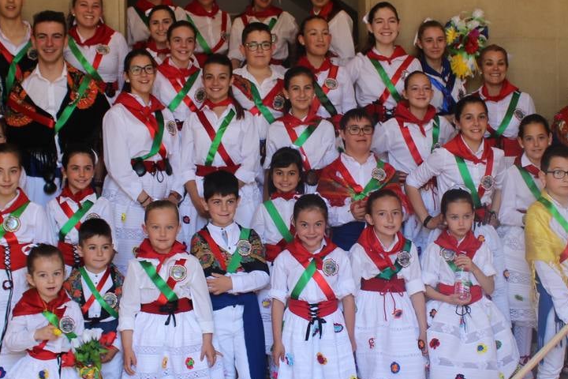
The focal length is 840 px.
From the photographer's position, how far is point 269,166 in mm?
4998

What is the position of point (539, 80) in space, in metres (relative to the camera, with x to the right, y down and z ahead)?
(1.95, -0.83, 6.41)

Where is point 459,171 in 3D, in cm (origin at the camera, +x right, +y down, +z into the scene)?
(100, -10, 476)

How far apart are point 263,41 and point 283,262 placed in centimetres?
166

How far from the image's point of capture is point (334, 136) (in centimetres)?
505

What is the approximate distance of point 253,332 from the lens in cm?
428

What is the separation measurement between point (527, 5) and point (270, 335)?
3.48m

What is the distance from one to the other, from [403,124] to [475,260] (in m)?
1.18

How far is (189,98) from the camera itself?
17.1 ft

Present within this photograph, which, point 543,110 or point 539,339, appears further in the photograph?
point 543,110

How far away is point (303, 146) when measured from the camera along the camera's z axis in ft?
16.3

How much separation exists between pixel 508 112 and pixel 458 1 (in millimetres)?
1278

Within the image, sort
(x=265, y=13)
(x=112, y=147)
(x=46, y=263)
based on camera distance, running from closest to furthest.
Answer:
(x=46, y=263) → (x=112, y=147) → (x=265, y=13)

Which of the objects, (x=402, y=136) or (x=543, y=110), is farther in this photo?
(x=543, y=110)

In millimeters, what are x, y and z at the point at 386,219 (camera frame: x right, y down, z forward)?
(512, 152, 4211)

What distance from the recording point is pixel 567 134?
5.24 metres

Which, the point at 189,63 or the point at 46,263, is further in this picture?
the point at 189,63

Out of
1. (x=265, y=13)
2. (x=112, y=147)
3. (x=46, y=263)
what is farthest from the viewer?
(x=265, y=13)

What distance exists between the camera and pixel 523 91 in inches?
237

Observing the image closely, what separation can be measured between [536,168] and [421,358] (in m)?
1.44

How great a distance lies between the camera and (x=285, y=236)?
4.63 metres

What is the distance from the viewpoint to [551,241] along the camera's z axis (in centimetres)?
429

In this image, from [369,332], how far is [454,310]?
0.45 metres
